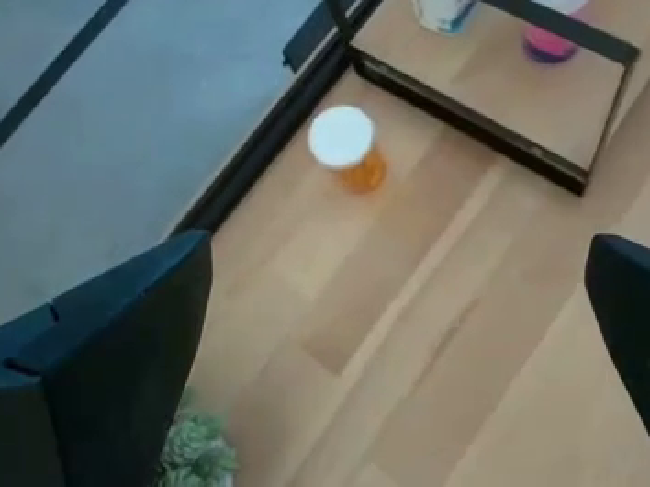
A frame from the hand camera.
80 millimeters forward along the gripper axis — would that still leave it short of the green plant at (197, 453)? Yes
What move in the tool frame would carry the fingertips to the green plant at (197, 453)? Left: 9.0 centimeters, down: 19.6 centimeters, forward: 14.5 centimeters
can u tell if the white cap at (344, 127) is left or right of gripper Left
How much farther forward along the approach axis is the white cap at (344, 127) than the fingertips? 29.3 centimeters
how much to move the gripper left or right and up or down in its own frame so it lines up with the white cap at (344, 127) Left: 1.3 centimeters, down: 6.0 centimeters
